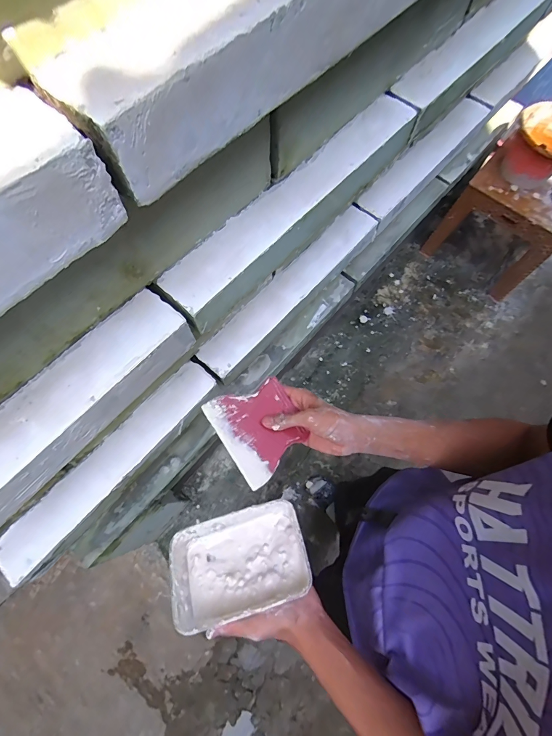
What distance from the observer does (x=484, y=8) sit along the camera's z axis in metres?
0.707

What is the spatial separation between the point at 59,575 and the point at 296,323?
1.350 meters

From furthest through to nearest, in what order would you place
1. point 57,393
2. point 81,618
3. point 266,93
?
point 81,618 → point 57,393 → point 266,93

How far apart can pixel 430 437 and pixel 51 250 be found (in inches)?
17.57

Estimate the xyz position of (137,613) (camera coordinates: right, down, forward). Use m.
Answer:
(-0.538, 0.952, 1.298)

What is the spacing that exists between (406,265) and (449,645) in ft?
5.665

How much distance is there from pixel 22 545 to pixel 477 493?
30.63 inches

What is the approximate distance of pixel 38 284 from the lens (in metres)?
0.275

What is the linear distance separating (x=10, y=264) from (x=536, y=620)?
18.95 inches

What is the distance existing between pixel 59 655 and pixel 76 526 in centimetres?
104.4

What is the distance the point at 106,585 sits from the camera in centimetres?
132.5

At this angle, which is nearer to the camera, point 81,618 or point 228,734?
point 228,734

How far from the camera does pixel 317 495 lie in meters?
1.368

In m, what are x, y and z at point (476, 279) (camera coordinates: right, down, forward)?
(1.039, -0.459, 1.735)

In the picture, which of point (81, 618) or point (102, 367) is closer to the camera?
point (102, 367)

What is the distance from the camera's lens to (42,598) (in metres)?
1.298

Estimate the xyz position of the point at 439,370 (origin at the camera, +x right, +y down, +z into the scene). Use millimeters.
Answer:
(776, 11, 1594)

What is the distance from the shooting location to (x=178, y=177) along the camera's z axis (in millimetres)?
313

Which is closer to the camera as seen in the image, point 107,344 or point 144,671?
point 107,344

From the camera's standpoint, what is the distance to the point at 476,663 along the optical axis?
315 mm

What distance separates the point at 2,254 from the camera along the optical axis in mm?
239

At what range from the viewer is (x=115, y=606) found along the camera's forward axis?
1.312 m

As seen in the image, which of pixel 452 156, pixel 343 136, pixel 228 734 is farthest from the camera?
pixel 228 734
